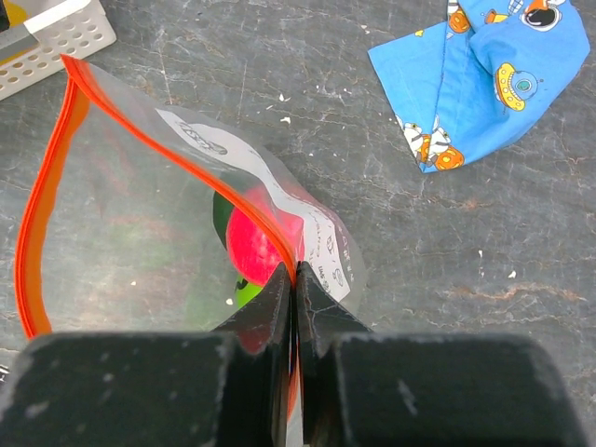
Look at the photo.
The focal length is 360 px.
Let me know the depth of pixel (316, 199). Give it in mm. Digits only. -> 393
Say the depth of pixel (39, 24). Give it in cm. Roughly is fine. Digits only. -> 29
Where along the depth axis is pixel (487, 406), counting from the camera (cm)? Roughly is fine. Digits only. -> 3
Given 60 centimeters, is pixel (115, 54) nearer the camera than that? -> yes
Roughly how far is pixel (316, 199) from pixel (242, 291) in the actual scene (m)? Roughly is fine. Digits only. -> 0.12
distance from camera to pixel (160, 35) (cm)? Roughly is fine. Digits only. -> 38
